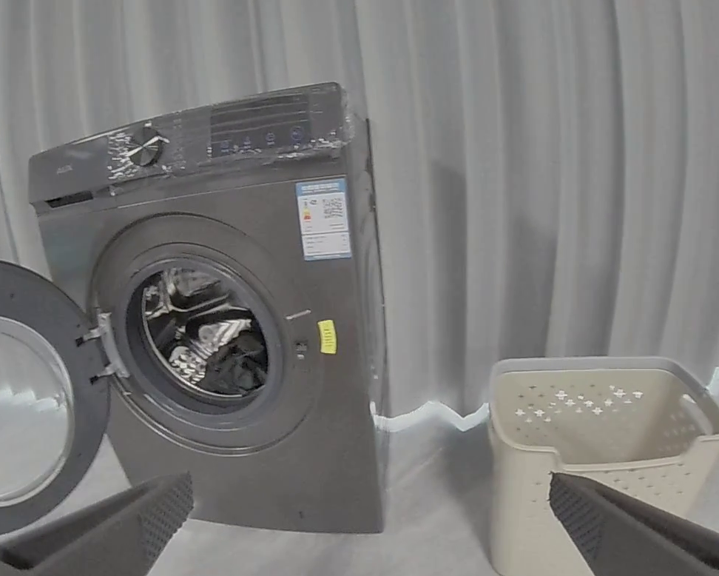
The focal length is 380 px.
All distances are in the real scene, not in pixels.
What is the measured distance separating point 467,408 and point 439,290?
0.358 m

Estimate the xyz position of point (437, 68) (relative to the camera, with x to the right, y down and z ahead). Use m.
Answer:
(0.182, -0.514, 0.815)

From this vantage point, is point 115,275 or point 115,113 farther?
point 115,113

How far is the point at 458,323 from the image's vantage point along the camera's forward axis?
1005 mm

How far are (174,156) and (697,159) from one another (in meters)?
1.177

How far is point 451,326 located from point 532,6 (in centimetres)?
82.9

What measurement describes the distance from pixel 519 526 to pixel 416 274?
636 mm

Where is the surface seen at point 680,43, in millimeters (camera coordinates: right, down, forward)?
(805, -611, 678)

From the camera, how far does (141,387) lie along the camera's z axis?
26.56 inches

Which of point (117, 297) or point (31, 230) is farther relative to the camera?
point (31, 230)

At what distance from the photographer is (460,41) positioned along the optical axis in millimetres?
751

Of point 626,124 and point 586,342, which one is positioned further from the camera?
point 586,342

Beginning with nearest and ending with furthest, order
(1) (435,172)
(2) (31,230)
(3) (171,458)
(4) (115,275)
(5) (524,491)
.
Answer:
1. (5) (524,491)
2. (4) (115,275)
3. (3) (171,458)
4. (1) (435,172)
5. (2) (31,230)

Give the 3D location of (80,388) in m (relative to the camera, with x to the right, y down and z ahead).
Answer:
(-0.494, 0.179, 0.581)

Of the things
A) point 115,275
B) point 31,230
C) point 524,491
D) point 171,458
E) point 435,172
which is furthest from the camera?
point 31,230

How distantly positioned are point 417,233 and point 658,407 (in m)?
0.674

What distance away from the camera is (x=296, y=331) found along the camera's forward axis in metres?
0.593

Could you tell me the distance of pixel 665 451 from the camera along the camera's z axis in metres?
0.587

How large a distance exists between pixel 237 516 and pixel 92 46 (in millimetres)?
1299

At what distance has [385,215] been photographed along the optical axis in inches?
36.54

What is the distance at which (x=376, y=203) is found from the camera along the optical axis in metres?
0.913

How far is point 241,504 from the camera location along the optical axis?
73.2 centimetres

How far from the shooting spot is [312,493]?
694 millimetres
